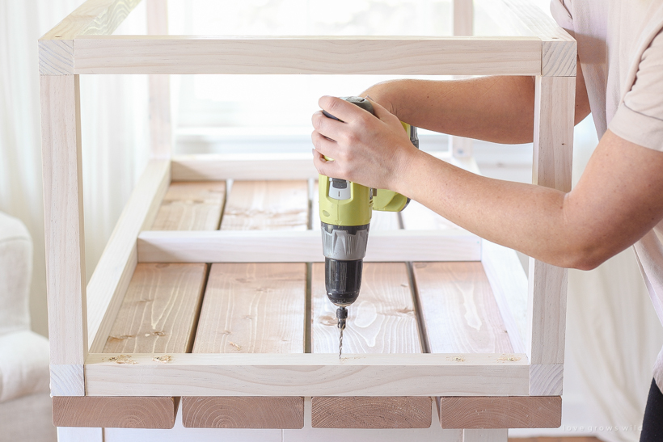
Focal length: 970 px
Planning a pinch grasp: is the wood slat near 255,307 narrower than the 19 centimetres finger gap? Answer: Yes.
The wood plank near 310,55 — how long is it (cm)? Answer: 48.3 centimetres.
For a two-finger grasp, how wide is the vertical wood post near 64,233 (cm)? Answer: 4.2 centimetres.
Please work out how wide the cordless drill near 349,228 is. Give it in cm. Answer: 9.4 centimetres.
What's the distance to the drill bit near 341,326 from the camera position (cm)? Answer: 110.9 centimetres.
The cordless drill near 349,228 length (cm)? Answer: 28.6 centimetres.
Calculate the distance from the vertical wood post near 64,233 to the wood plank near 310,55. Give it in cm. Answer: 32.4 centimetres.
